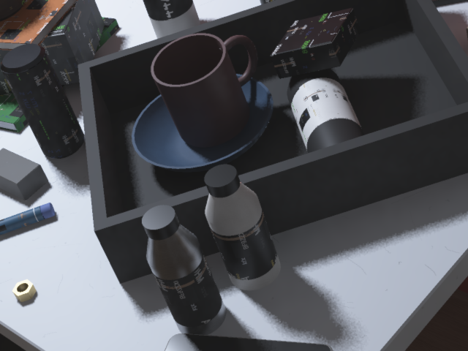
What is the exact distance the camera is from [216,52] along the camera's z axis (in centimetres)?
116.1

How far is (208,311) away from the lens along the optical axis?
964 mm

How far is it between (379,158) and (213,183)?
17.7 centimetres

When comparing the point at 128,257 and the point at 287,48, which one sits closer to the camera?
the point at 128,257

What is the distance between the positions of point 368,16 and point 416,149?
289mm

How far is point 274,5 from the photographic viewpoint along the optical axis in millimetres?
1228

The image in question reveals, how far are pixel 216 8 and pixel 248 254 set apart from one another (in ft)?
1.709

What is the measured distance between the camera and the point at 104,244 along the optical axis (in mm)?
1026

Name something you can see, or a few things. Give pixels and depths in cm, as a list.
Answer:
- block (20,175): 119.6 cm
- mug (208,97): 111.6 cm

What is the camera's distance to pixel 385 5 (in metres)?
1.250

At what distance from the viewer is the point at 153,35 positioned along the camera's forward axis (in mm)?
1395

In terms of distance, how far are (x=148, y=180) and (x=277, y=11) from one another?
25.1cm

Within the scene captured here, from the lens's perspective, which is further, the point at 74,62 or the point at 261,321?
the point at 74,62

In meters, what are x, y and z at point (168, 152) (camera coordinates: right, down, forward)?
(-0.073, -0.026, 1.184)

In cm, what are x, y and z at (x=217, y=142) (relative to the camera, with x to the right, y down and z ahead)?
(-1.8, -3.6, 116.0)

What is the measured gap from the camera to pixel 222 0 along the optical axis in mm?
1415

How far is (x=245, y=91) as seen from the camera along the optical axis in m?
1.203

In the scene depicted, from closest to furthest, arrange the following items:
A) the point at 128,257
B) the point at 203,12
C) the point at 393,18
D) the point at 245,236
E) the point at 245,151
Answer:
the point at 245,236
the point at 128,257
the point at 245,151
the point at 393,18
the point at 203,12
